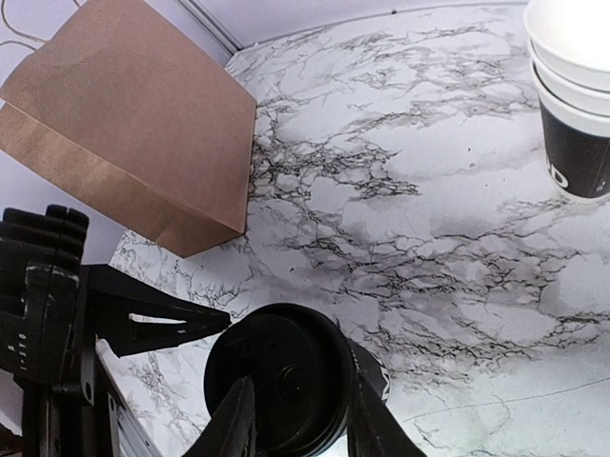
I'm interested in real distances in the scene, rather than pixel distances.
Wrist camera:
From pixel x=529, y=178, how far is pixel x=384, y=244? 0.142 m
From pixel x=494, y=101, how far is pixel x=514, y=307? 0.204 m
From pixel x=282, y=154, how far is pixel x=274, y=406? 0.331 m
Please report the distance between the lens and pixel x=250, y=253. 0.371 m
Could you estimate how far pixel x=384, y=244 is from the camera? 0.282 m
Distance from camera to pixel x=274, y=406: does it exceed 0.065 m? yes
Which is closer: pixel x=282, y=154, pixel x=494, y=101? pixel x=494, y=101
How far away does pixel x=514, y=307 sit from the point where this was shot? 0.197 m
